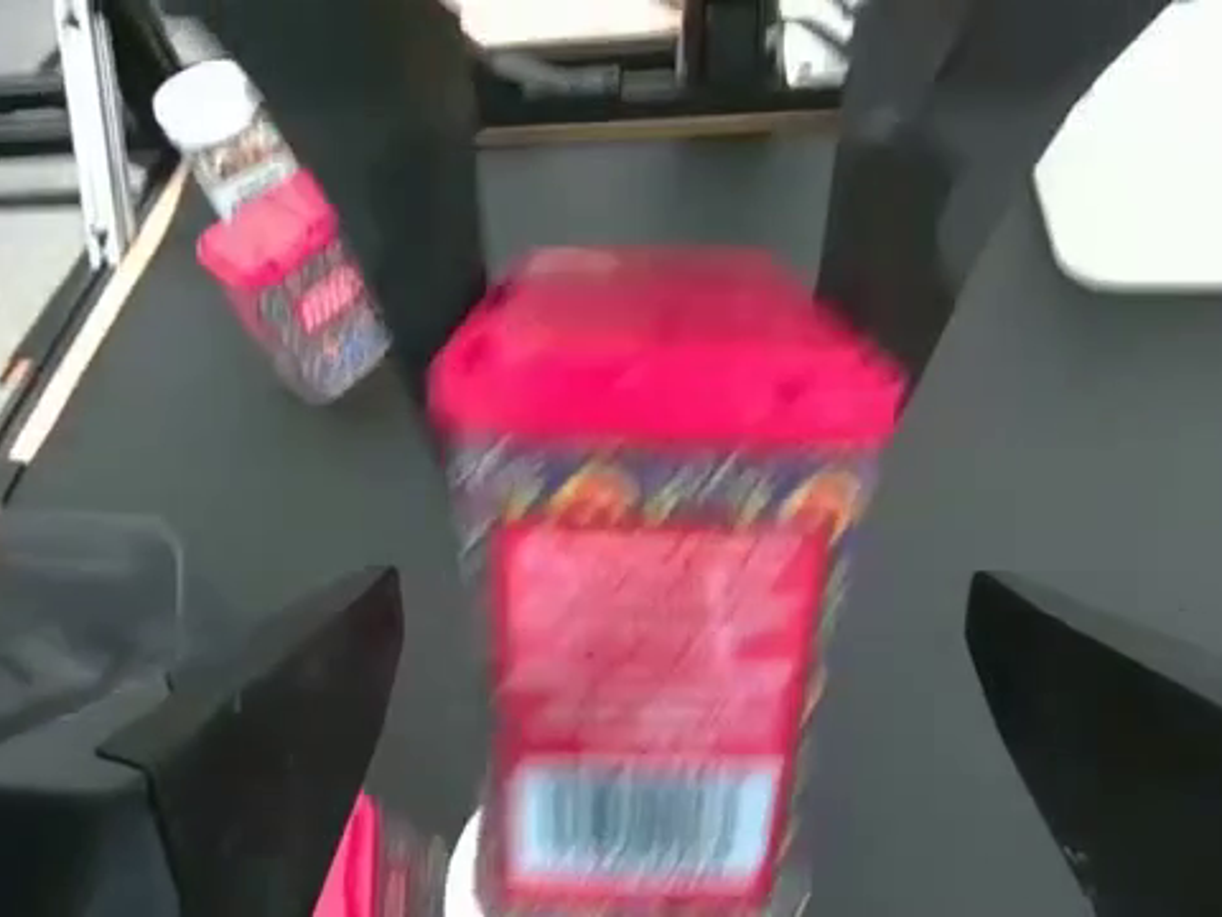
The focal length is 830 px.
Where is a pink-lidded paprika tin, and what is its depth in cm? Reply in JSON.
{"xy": [283, 266], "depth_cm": 34.6}
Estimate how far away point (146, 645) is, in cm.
33.3
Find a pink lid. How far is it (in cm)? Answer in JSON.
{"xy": [627, 345], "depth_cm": 8.2}
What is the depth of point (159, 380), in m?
0.427
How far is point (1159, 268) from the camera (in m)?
0.382
